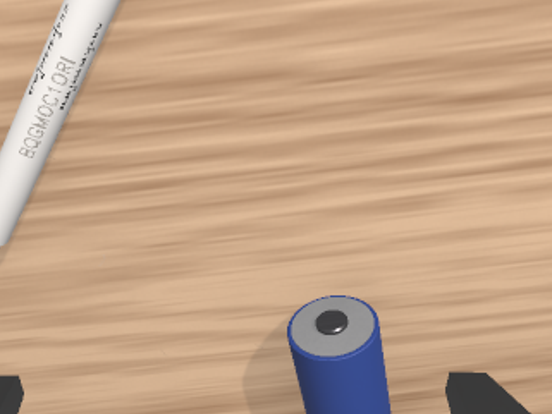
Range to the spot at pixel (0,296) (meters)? 0.13 m
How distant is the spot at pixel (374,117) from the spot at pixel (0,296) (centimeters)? 8 cm
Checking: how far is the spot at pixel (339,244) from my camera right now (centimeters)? 12 cm
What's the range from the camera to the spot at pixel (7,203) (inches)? 4 in
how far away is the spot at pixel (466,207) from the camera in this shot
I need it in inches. 5 in
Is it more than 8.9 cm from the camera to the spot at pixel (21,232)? Yes
